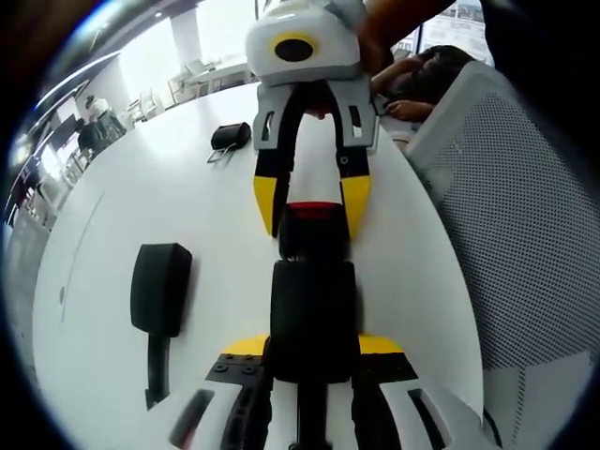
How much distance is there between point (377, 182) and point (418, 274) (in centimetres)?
10.3

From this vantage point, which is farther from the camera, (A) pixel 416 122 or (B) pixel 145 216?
(A) pixel 416 122

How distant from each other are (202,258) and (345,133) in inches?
5.92

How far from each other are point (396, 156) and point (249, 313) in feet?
0.78

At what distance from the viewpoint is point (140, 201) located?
0.20 meters

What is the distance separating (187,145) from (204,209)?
0.590 feet

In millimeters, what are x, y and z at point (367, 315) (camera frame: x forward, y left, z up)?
(126, -41, -53)

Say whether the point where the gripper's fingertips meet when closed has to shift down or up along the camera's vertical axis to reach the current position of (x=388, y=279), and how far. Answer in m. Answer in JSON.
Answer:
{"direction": "up", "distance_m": 0.028}

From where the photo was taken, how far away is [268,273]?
0.14 metres

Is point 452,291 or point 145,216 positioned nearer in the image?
point 452,291

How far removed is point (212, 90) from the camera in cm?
142.1

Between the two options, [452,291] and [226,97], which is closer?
[452,291]

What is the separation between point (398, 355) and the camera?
0.07 m

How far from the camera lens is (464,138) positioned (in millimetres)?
144

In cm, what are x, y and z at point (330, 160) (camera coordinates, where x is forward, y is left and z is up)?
(21.1, -2.4, 8.8)

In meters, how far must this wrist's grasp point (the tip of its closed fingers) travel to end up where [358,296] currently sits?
0.04

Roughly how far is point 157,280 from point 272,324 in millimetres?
94

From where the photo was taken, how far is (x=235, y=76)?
5.632 feet

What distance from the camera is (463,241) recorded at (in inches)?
6.29

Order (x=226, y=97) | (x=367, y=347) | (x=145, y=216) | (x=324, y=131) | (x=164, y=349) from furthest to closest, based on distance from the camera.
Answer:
1. (x=226, y=97)
2. (x=324, y=131)
3. (x=145, y=216)
4. (x=164, y=349)
5. (x=367, y=347)

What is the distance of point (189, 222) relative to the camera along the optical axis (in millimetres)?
172

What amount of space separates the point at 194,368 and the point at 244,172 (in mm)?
197

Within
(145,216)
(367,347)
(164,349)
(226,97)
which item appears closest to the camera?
(367,347)

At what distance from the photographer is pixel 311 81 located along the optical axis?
4.63 inches

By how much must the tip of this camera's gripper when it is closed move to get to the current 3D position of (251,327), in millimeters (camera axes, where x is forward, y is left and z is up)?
(7, 43, -2)

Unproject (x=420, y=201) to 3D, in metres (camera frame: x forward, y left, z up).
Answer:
(0.179, -0.115, 0.039)

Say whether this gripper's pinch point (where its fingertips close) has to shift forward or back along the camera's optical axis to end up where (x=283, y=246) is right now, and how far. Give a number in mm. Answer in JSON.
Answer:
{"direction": "forward", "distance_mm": 22}
